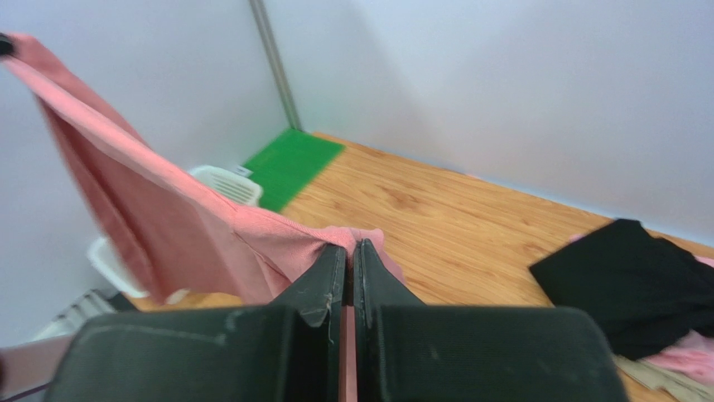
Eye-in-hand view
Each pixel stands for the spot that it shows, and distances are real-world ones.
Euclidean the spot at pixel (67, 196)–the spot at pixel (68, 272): 18.2 centimetres
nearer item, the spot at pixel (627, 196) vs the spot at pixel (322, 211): the spot at pixel (627, 196)
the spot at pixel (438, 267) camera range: 73.7 centimetres
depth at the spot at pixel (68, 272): 79.8 centimetres
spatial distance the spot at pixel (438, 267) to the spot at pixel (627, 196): 40.2 centimetres
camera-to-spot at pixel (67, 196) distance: 74.7 centimetres
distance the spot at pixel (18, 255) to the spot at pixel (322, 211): 63.2 centimetres
